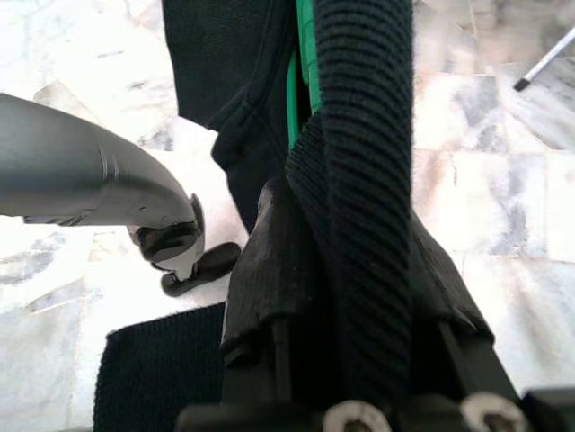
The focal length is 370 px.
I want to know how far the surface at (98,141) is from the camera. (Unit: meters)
That's 0.297 meters.
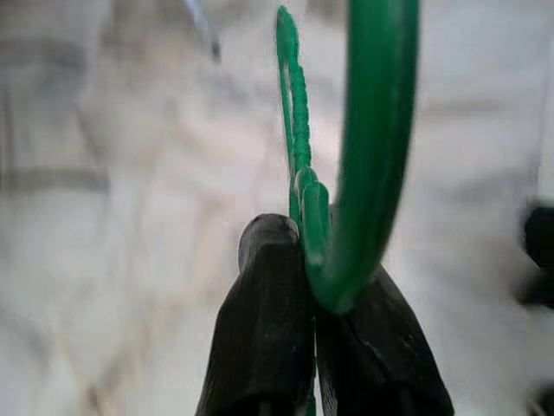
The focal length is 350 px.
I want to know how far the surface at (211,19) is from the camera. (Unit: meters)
That's 0.981 meters.
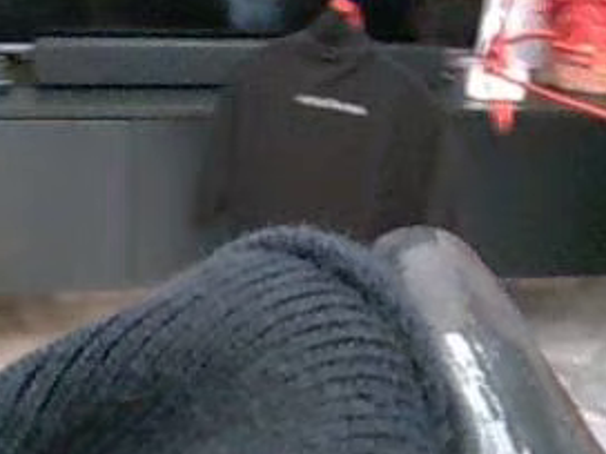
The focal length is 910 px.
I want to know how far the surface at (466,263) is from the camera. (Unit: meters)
That's 0.088 meters.
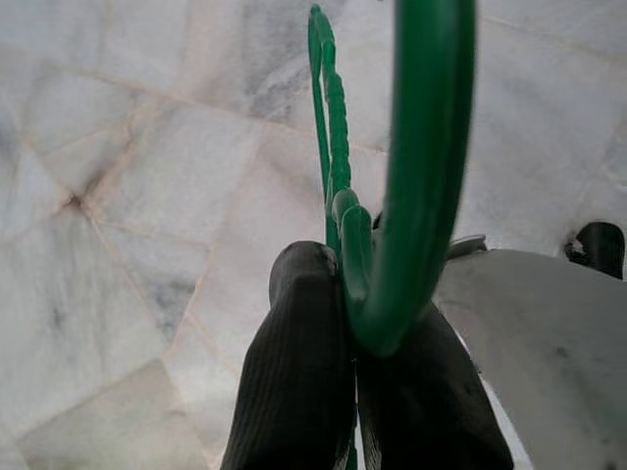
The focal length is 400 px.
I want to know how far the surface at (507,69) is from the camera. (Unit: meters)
That's 0.574 meters.
